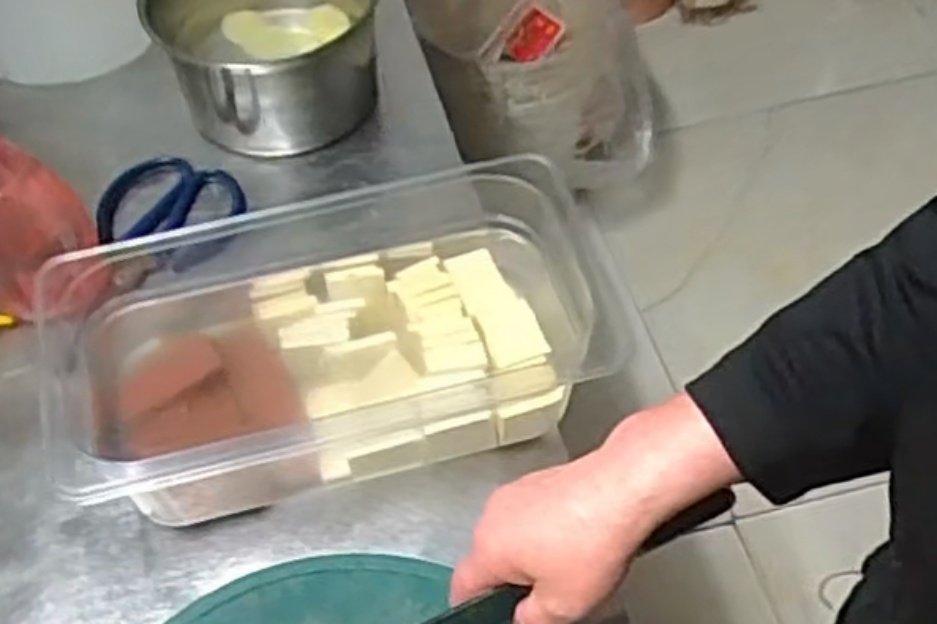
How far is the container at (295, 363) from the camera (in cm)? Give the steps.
Edge pixels: (40, 405), (609, 278)
True span ≈ 36.0 cm
Span in the image = √((609 - 40)² + (405 - 278)²) = 583 px
Focal length ≈ 1010 px
Depth = focal length · true span / span in the image = 1010 · 36.0 / 583 = 62.4 cm
